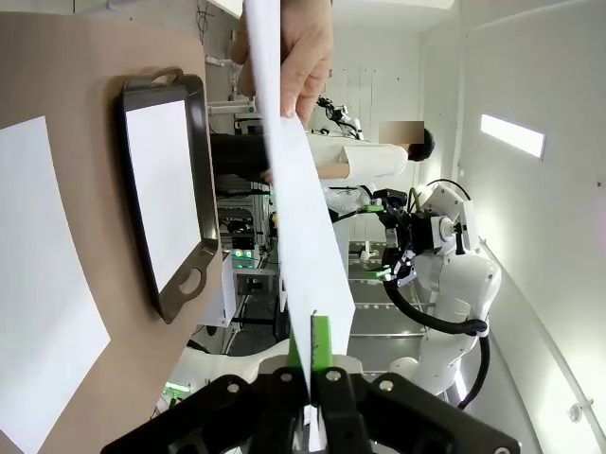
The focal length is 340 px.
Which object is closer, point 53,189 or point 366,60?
point 53,189

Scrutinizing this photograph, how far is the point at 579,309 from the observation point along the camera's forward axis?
5.352 feet

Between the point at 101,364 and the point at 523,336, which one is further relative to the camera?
the point at 523,336

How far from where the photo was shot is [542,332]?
1.977 meters

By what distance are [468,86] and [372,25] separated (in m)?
2.080

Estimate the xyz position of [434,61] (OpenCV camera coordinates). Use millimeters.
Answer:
(1796, -2612, 4179)

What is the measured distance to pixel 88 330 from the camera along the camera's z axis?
35.6 cm

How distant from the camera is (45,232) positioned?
0.284 meters

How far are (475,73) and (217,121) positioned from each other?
2750 mm

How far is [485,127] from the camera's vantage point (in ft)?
9.700

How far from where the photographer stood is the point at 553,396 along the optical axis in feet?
5.734

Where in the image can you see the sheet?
(304, 218)

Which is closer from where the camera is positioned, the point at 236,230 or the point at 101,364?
the point at 101,364

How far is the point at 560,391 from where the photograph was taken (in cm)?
168.4

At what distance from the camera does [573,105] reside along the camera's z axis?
1607 millimetres

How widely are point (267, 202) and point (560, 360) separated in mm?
2292

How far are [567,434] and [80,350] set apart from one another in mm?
2526

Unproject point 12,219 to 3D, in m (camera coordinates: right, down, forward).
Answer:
(-0.279, -0.022, 0.235)
